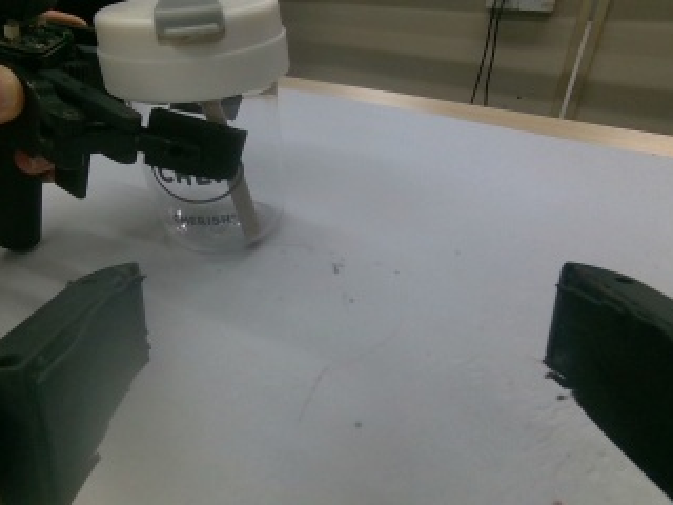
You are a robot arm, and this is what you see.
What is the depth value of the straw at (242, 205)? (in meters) around 0.220 m
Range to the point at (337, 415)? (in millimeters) around 162 mm
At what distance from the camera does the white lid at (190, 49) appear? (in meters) around 0.166 m
